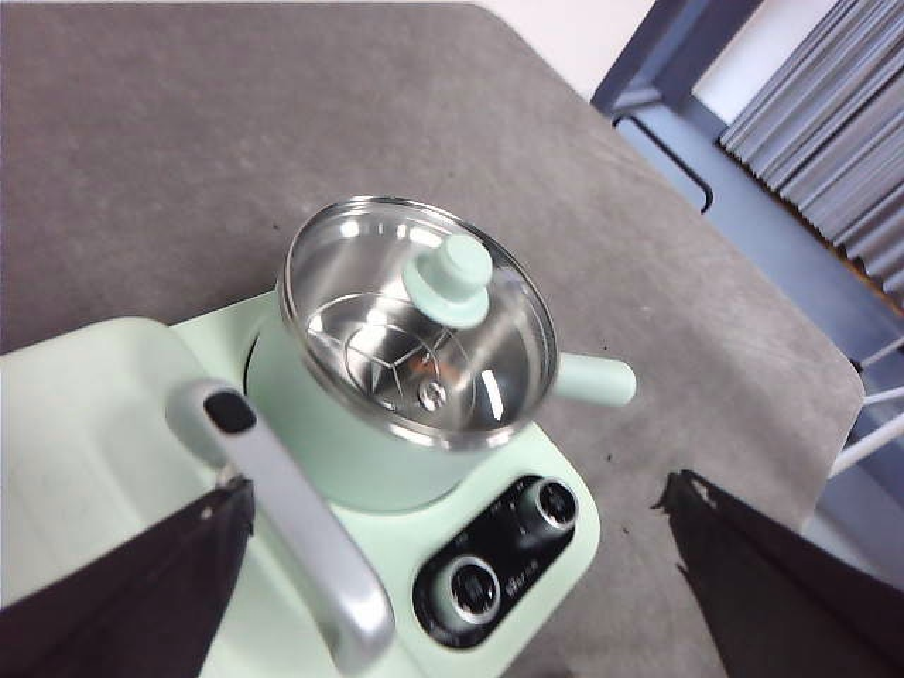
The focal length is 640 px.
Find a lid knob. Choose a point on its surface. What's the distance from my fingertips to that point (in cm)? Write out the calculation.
Where the fingertips would meet: pixel (467, 493), depth: about 12.3 cm
Lid knob: pixel (444, 278), depth: about 31.4 cm
Forward = object depth - fingertip depth = 31.4 - 12.3 = 19.1 cm
Right of the fingertips: about -1.0 cm
Down from the fingertips: about -5.9 cm
Total distance = sqrt(forward^2 + right^2 + down^2) = sqrt(19.1^2 + (-1.0)^2 + (-5.9)^2) = 20.0 cm
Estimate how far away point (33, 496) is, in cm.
25.9
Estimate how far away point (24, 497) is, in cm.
25.7
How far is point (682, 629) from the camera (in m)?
0.477
